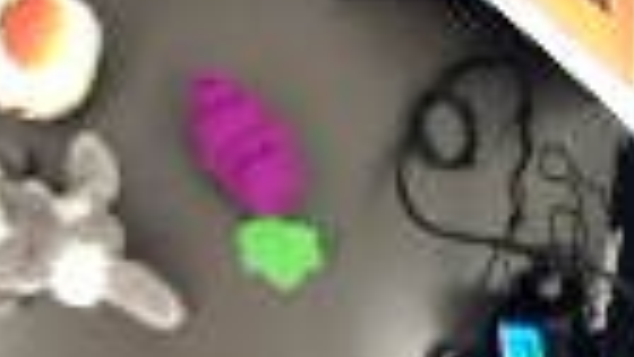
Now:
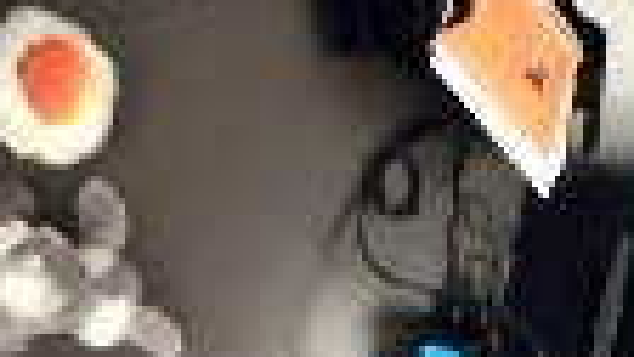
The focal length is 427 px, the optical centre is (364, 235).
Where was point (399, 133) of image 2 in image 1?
[443, 72]
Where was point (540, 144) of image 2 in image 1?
[618, 73]
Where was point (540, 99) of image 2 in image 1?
[609, 21]
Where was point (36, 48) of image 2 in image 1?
[14, 4]
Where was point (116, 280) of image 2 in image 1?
[91, 228]
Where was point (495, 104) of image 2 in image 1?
[552, 23]
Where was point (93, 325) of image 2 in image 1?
[66, 279]
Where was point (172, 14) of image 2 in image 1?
out of view
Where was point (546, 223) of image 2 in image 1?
out of view
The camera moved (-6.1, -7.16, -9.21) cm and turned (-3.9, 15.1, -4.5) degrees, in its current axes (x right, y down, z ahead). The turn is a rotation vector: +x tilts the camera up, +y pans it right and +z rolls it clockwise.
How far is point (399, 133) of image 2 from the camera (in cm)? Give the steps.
In image 1: (443, 72)
Lens distortion: too large to triangulate
Depth by eye ≈ 52.8 cm
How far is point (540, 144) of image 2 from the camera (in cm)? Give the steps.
In image 1: (618, 73)
Lens distortion: too large to triangulate
Depth by eye ≈ 56.5 cm
